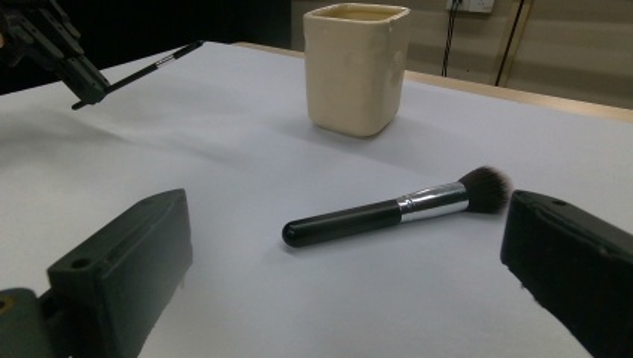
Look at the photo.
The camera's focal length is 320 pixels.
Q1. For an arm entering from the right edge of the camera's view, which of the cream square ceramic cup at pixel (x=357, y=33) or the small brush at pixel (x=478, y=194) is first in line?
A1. the small brush

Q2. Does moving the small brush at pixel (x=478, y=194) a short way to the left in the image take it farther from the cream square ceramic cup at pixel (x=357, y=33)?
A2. no

